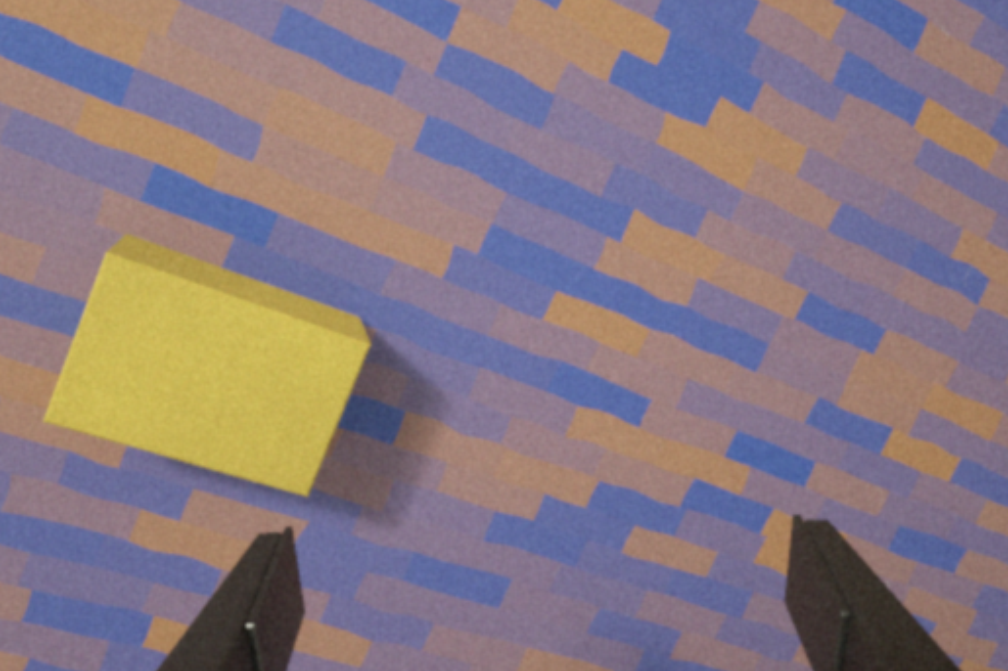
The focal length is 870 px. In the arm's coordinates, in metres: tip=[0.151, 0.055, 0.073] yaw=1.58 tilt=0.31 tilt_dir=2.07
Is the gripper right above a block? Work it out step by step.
Block: pixel (208, 366)
Where the gripper would land: (403, 329)
Error right in the image ≈ -0.055 m
Error up in the image ≈ 0.005 m, after correcting for the viewing angle (in raw pixels, the point is below the landing spot)
Image right, in the arm's axes = (cos(yaw), sin(yaw)) = (cos(1.58), sin(1.58)) = (-0.009, 1.000)
Image up, in the arm's axes = (-sin(yaw), cos(yaw)) = (-1.000, -0.009)
Move = error right × image right + error up × image up = -0.055 × (-0.009, 1.000) + 0.005 × (-1.000, -0.009) = (-0.005, -0.055) m
Goal = tip + move = (0.151, 0.055) + (-0.005, -0.055) = (0.146, 0.000) m
Distance to move = √((-0.005)² + (-0.055)²) = 0.055 m
Lined up (within 0.02 m)? 0.055 ≥ 0.02, so no
